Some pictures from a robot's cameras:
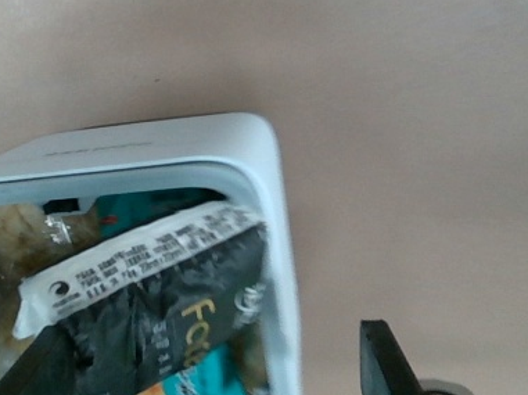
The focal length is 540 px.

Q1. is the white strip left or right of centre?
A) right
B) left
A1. B)

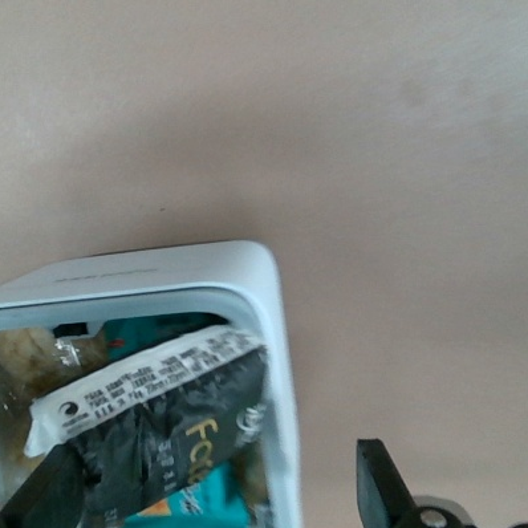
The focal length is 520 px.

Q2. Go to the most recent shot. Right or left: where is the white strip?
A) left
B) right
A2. A)

